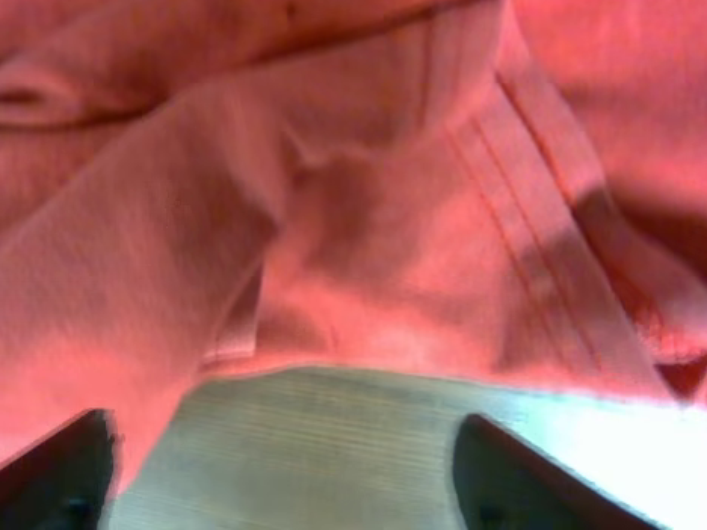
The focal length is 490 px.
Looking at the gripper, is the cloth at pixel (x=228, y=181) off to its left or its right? Left, that's it.
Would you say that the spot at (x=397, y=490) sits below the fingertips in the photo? Yes.
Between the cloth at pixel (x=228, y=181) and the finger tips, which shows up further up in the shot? The cloth at pixel (x=228, y=181) is further up in the shot.
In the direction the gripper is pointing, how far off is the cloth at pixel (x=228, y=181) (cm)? 5.5 centimeters ahead.
